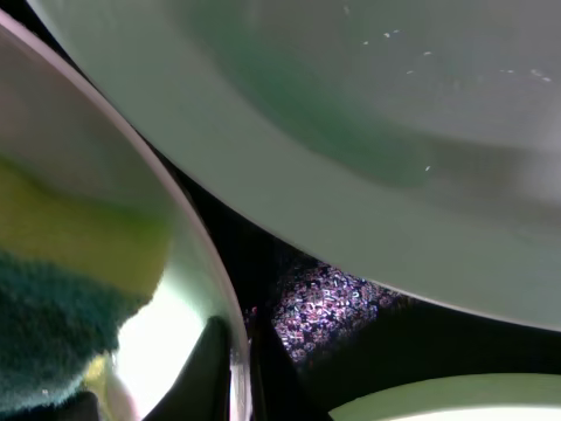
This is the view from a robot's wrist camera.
Query: You're looking through the wrist camera. How would you move to aim straight at the teal scouring sponge (cm)? Answer in a sentence.
Result: Shift 4.3 cm to the left and 2.9 cm up.
Query: From the camera, how far is the teal scouring sponge (cm)? Tell me briefly.
Result: Looks like 7.6 cm.
